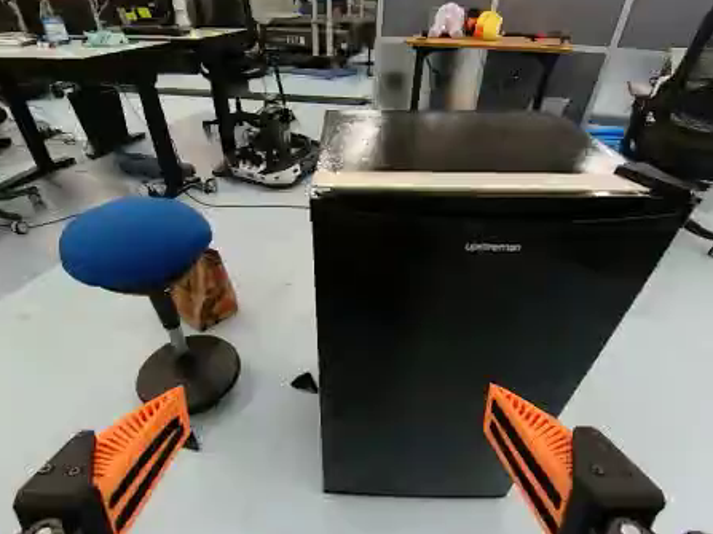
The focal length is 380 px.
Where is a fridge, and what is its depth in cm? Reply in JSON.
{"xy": [461, 139], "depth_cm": 60.5}
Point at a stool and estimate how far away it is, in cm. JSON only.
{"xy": [137, 243], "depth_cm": 76.9}
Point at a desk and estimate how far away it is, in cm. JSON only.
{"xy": [102, 56], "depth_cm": 136.5}
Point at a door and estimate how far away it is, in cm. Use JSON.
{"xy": [405, 338], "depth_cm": 58.9}
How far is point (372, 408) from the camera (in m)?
0.710
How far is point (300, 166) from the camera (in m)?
2.398
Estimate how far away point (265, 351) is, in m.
1.310
